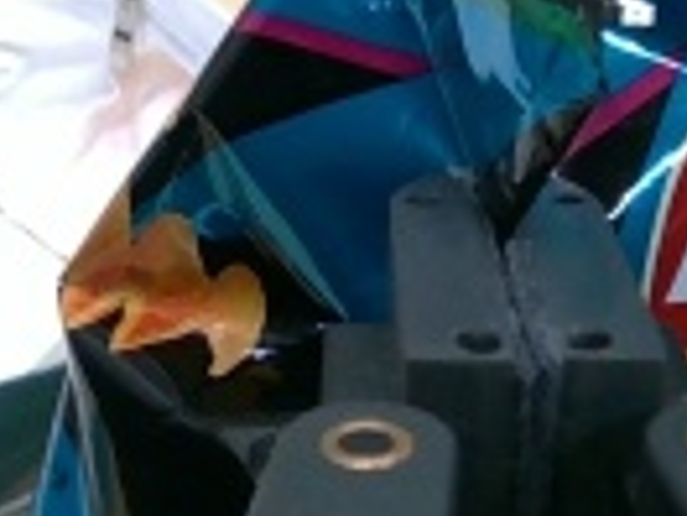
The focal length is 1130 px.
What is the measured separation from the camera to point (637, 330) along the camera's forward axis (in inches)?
3.36

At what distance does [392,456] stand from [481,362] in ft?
0.043

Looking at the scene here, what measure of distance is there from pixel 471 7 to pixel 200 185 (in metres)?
0.044

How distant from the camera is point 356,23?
128mm

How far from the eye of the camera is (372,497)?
0.068 meters

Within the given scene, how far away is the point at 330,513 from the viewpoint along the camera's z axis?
0.067 meters

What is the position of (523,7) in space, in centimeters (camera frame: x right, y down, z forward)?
(1.8, -2.5, 11.3)

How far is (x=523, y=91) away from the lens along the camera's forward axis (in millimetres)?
114

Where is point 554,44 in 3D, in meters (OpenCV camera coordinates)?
(0.021, -0.021, 0.111)

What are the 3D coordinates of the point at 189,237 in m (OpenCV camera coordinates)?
(-0.020, -0.003, 0.146)

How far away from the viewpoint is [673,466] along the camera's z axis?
71 millimetres

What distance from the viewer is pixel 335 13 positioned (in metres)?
0.129

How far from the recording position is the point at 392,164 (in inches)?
5.13

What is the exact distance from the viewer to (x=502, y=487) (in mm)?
84
